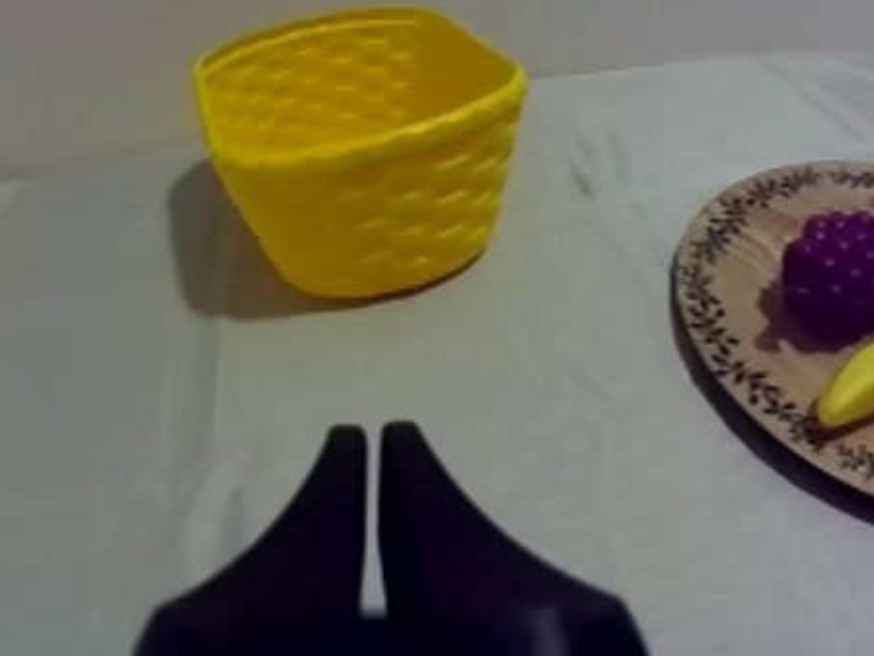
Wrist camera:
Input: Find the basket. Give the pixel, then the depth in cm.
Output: x=380, y=207, 40.8 cm
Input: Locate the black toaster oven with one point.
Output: Black toaster oven not found
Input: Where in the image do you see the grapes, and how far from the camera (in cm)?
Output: x=847, y=269, 33.9 cm
